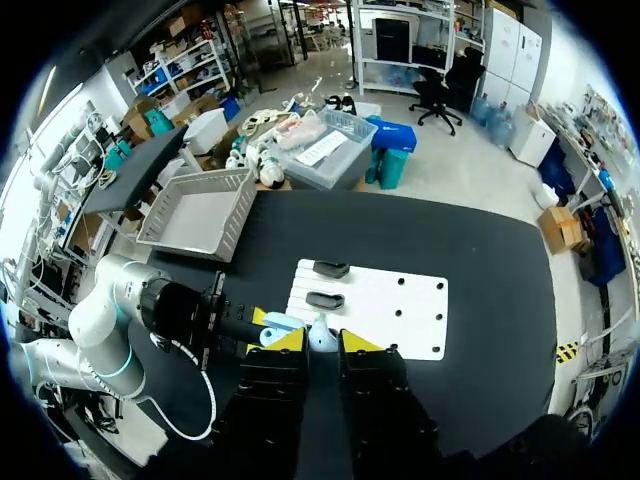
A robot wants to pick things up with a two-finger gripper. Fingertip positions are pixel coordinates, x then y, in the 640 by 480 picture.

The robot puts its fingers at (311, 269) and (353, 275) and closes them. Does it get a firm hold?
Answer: Yes

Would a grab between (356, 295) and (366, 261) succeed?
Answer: No

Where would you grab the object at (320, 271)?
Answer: [[328, 283], [335, 260]]

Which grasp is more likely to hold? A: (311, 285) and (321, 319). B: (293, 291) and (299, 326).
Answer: A

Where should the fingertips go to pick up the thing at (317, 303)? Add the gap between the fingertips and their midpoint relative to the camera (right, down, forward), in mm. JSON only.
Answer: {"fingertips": [[323, 315], [328, 290]], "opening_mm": 46, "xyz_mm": [3, 92, 366]}

